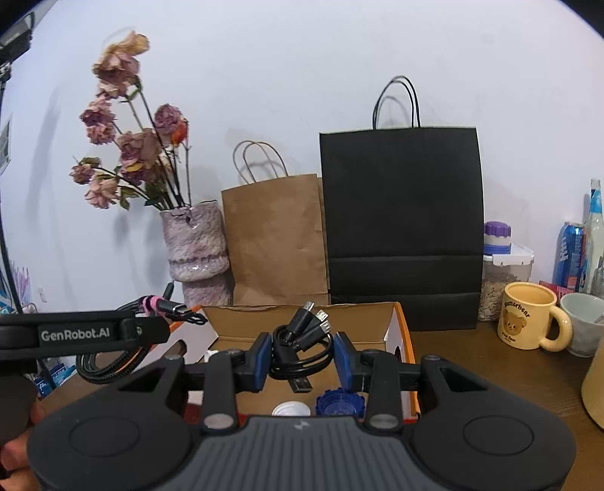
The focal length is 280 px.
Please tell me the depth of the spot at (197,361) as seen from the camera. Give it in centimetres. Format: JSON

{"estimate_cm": 40.7}

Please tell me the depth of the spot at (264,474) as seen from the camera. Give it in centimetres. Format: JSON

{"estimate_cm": 4.0}

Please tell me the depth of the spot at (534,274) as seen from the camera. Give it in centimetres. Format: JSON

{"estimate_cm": 45.8}

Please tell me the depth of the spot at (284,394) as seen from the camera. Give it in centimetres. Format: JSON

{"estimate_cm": 33.5}

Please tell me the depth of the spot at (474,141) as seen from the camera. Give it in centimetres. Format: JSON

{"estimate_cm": 33.0}

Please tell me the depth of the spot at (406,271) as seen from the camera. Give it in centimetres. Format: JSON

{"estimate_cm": 42.0}

